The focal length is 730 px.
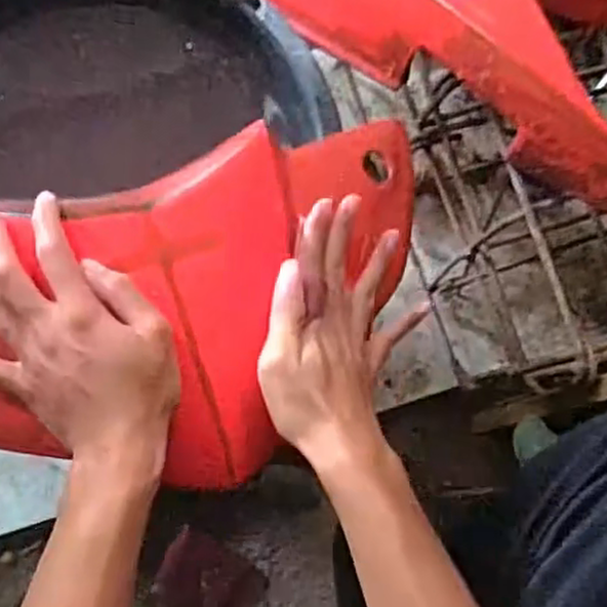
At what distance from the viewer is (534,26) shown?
56.3cm

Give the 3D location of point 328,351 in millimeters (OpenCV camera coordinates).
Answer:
(14, 33, 457)

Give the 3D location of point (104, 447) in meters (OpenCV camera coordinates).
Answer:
(-0.114, 0.083, 0.397)

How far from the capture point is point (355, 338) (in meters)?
0.486

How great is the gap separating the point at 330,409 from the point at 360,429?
21mm

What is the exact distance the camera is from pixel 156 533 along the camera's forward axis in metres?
0.694

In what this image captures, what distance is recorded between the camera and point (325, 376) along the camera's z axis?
0.439 metres

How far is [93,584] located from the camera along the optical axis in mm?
352

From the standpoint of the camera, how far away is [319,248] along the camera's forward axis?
1.588 ft

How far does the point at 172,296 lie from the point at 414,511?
193mm

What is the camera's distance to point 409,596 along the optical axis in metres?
0.383

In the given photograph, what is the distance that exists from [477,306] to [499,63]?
0.962ft

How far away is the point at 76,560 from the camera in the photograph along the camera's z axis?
35.9cm

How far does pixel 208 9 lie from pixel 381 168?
166mm

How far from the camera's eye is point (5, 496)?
66.0cm

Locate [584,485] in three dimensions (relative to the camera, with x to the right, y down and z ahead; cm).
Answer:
(15.5, 10.4, 40.9)

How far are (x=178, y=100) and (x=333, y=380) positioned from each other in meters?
0.244
